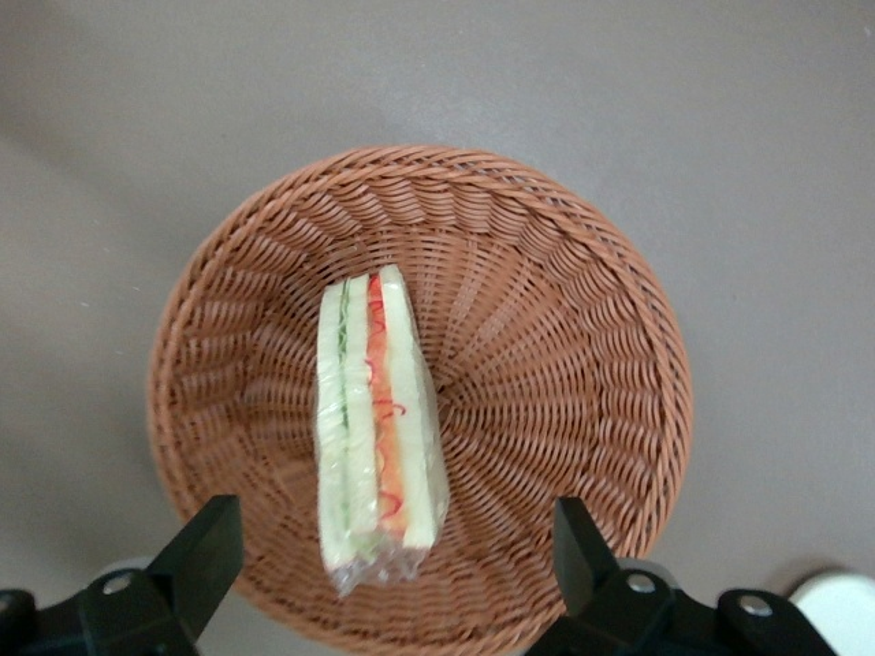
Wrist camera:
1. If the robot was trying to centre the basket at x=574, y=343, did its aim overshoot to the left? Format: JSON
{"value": "yes"}
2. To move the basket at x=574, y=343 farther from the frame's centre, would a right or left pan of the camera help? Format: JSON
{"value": "left"}
